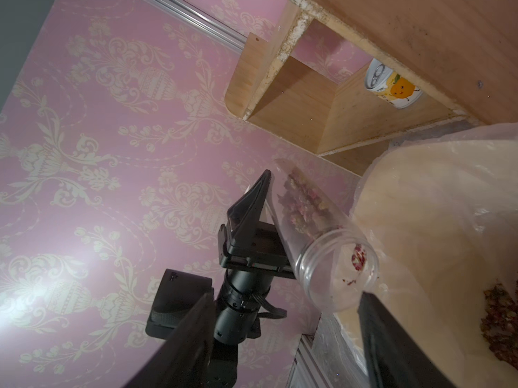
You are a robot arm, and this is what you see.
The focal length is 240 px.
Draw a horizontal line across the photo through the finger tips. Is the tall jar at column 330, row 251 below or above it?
above
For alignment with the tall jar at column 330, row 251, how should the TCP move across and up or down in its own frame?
30 mm right, 30 mm down
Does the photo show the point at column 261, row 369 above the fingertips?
no
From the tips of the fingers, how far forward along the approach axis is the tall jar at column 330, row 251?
61 mm
